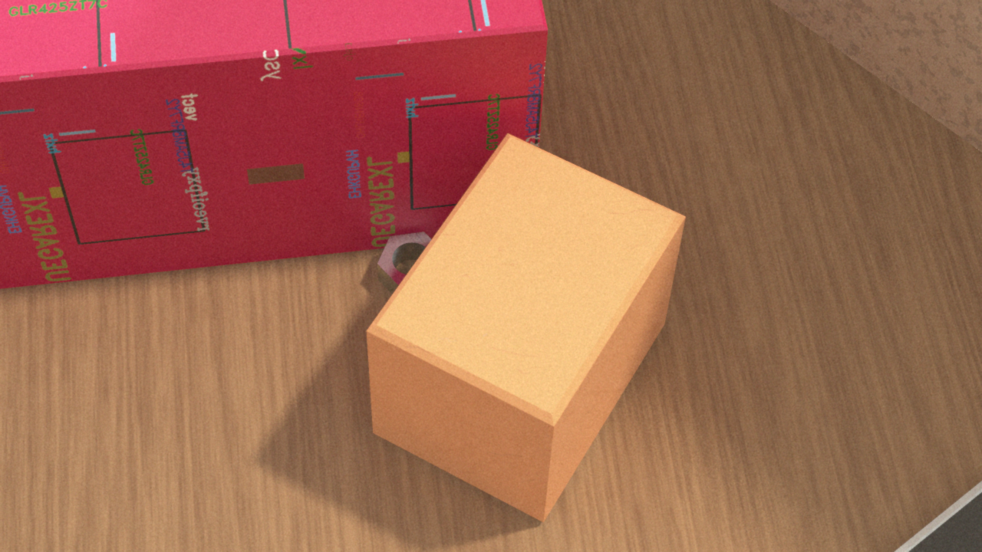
[request] Less than 0.8 meters from the camera: is that where the spot at pixel (270, 250) is? (Y/N)
[reply] Y.
[request] Which sits further from the lens, the block @ (522, 324) or the spot at pixel (822, 303)?
[reply] The spot at pixel (822, 303).
[request] Along the viewing direction, how far away is the spot at pixel (606, 445) (m)?
[reply] ~0.379 meters.
